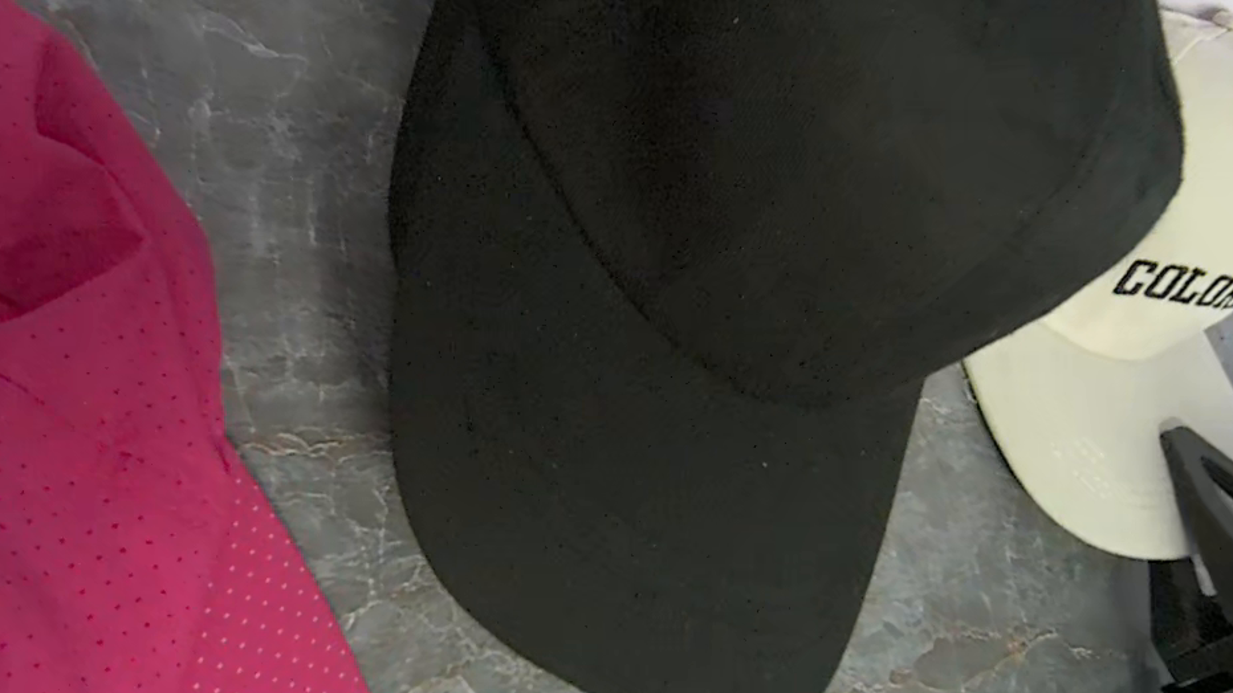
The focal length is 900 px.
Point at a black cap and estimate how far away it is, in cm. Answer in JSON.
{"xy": [790, 133], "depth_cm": 17.8}
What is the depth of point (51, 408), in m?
0.154
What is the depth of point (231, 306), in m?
0.204
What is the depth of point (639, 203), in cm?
19.7
